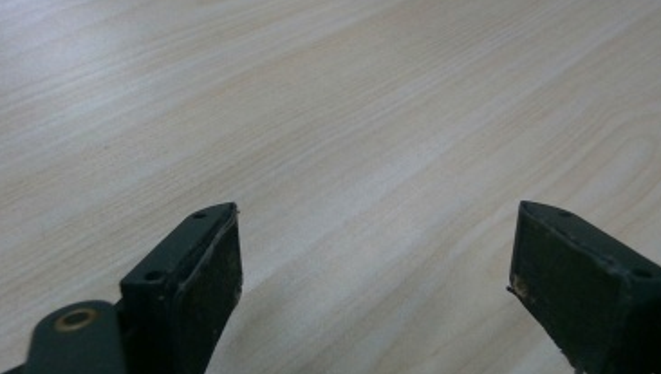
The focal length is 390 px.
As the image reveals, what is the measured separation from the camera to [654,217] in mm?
141

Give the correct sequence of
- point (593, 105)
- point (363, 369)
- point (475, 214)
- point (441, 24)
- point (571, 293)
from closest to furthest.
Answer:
point (571, 293), point (363, 369), point (475, 214), point (593, 105), point (441, 24)

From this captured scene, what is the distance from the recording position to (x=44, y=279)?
0.119 metres

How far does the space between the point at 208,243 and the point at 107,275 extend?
6.2cm

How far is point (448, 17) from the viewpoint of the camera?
199 mm

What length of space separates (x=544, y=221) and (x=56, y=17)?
212 millimetres

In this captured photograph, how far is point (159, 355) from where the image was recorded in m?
0.065

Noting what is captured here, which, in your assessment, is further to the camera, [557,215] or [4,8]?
[4,8]

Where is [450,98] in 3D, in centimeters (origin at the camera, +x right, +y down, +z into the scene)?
(5.2, -3.8, 16.8)

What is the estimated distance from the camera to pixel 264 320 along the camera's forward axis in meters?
0.115

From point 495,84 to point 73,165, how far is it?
0.173 metres

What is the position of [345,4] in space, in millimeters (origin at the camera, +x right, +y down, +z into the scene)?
(8, -92, 199)

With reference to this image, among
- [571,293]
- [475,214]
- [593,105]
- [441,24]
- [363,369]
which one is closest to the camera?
[571,293]

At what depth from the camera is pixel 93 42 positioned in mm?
174

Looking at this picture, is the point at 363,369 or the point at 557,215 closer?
the point at 557,215

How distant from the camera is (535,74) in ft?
0.591

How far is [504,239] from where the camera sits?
0.438 ft

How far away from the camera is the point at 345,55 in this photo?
0.179 m

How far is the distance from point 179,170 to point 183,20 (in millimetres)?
85

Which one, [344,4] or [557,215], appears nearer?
[557,215]

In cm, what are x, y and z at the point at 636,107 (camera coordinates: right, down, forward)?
(14.0, -3.6, 17.3)

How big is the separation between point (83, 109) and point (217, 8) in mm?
79

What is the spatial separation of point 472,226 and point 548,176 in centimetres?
4.2
